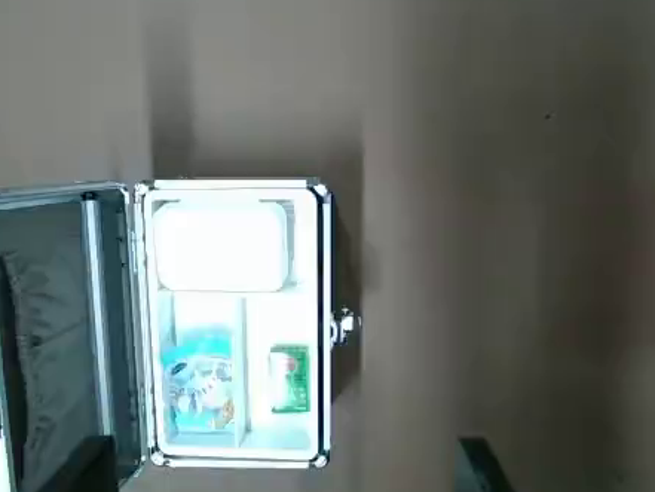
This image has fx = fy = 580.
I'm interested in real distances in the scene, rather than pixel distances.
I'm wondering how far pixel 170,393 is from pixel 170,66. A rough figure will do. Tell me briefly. Approximately 13 inches.
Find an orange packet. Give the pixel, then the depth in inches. I don't see any orange packet in this image.
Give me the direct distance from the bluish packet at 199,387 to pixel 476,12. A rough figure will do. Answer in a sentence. I get 17 inches.
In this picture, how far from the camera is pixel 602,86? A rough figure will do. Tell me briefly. Roughly 22 inches from the viewpoint.
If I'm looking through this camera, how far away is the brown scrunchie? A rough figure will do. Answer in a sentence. I can't tell, because I don't see any brown scrunchie.
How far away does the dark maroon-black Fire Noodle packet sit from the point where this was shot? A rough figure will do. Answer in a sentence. This photo doesn't show any dark maroon-black Fire Noodle packet.
